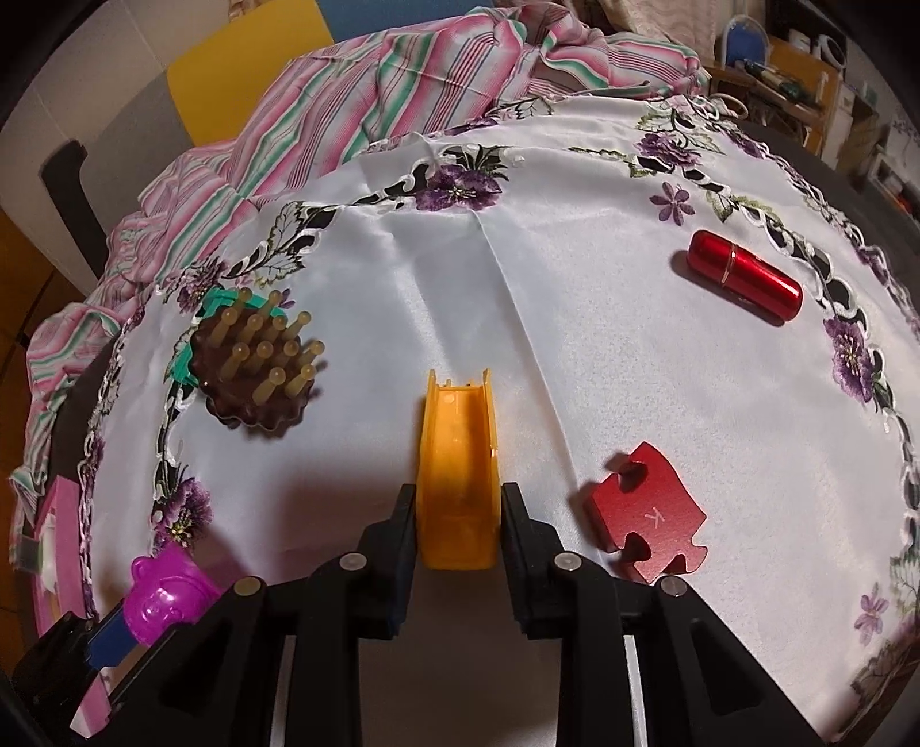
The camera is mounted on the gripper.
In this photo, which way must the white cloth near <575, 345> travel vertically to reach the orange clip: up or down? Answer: down
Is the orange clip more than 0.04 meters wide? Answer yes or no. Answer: no
